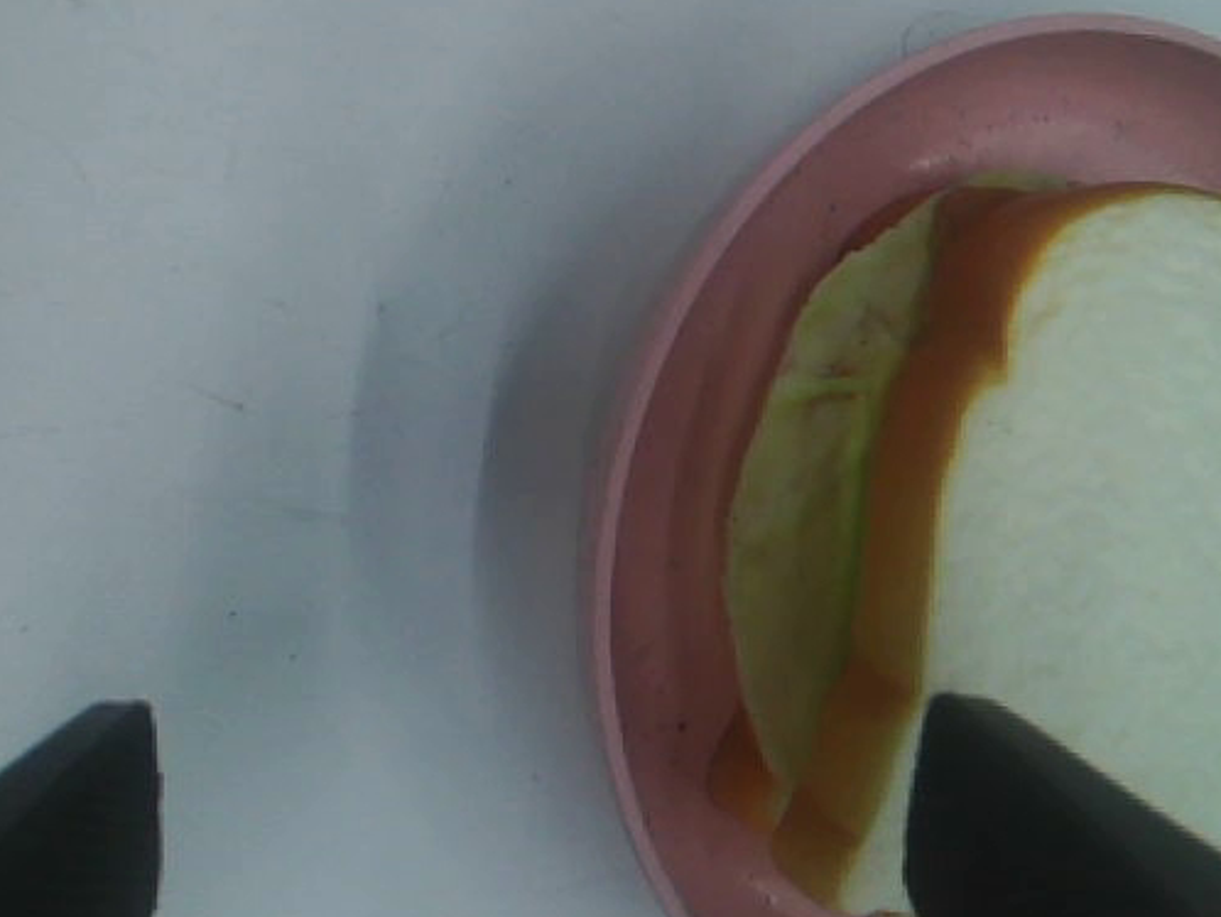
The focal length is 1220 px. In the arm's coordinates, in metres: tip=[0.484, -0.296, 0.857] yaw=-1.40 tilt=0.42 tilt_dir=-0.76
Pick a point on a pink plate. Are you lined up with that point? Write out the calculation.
Pink plate: pixel (670, 665)
Where the gripper would land: (324, 581)
Offset right in the picture ≈ 0.063 m
Offset up in the picture ≈ -0.018 m
Picture right, in the arm's axes = (cos(yaw), sin(yaw)) = (cos(-1.40), sin(-1.40)) = (0.170, -0.985)
Picture up, in the arm's axes = (-sin(yaw), cos(yaw)) = (0.985, 0.170)
Move = offset right × picture right + offset up × picture up = 0.063 × (0.170, -0.985) + (-0.018) × (0.985, 0.170) = (-0.007, -0.065) m
Target = tip + move = (0.484, -0.296) + (-0.007, -0.065) = (0.477, -0.361) m
Length of the move = √((-0.007)² + (-0.065)²) = 0.065 m
Lined up (within 0.02 m)? 0.065 ≥ 0.02, so no
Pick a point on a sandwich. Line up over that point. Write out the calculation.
Sandwich: pixel (1055, 543)
Where the gripper would land: (324, 581)
Offset right in the picture ≈ 0.113 m
Offset up in the picture ≈ 0.010 m
Picture right, in the arm's axes = (cos(yaw), sin(yaw)) = (cos(-1.40), sin(-1.40)) = (0.170, -0.985)
Picture up, in the arm's axes = (-sin(yaw), cos(yaw)) = (0.985, 0.170)
Move = offset right × picture right + offset up × picture up = 0.113 × (0.170, -0.985) + 0.010 × (0.985, 0.170) = (0.029, -0.110) m
Target = tip + move = (0.484, -0.296) + (0.029, -0.110) = (0.513, -0.406) m
Length of the move = √(0.029² + (-0.110)²) = 0.114 m
Lined up to begin with (within 0.02 m)? 0.114 ≥ 0.02, so no
